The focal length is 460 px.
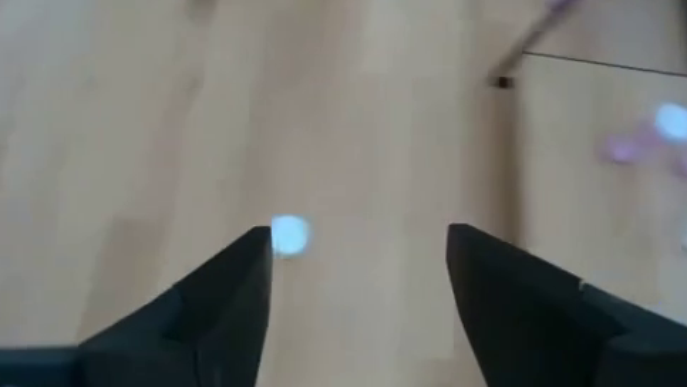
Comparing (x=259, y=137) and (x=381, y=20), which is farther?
(x=381, y=20)

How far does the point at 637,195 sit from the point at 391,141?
0.20m

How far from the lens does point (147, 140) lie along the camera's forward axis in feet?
1.21

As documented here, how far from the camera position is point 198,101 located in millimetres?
386

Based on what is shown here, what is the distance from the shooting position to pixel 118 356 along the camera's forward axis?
0.127 feet

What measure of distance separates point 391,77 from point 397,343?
231mm

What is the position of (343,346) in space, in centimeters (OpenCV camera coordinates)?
(-0.1, 11.6, 35.5)

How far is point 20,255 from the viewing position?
331mm

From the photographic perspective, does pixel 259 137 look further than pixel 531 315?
Yes

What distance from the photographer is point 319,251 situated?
0.37 m

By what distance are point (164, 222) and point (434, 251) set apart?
0.22 meters

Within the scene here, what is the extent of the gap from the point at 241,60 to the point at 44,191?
195mm

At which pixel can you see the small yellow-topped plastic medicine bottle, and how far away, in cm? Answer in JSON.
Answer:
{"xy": [288, 236], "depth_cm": 30.7}

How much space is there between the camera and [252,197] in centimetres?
37.3

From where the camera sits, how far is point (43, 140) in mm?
355

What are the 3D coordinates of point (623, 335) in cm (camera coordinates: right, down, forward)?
(3.6, 1.8, 6.3)

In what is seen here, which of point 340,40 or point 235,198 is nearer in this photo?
point 235,198

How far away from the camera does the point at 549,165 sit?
0.38 m
